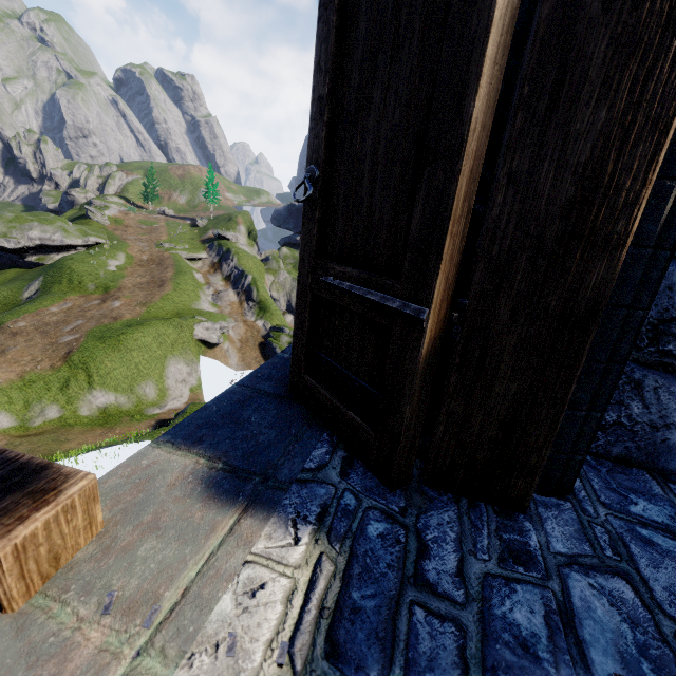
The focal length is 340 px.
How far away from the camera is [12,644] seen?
0.68 m

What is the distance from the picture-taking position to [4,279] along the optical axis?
45531mm

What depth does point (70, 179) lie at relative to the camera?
259 feet

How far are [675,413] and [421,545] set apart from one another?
127 centimetres

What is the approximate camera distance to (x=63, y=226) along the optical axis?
49844 mm

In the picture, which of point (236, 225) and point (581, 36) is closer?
point (581, 36)

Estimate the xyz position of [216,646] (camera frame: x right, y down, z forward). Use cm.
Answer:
(-26, 66, 72)

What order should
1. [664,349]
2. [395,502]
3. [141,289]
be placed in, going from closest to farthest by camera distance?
[395,502] < [664,349] < [141,289]

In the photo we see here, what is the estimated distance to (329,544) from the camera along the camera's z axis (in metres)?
0.99

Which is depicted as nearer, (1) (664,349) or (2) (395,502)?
(2) (395,502)

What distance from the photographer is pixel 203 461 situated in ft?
4.06

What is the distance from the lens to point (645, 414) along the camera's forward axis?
145 centimetres

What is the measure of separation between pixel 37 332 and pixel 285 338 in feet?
83.9

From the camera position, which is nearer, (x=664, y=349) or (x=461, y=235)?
(x=461, y=235)

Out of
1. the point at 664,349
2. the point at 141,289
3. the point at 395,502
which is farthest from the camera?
the point at 141,289

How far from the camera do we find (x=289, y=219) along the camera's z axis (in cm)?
7419

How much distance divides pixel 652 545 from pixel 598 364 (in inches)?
25.2

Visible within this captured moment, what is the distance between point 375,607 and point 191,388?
129ft

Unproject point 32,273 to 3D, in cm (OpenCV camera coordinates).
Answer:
(-4065, -864, 4494)

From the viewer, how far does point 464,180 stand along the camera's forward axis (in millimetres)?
881

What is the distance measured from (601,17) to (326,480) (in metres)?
1.48

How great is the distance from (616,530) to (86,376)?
3808cm

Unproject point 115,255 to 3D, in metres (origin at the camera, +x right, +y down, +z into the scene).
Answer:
(-32.34, -12.06, 49.16)
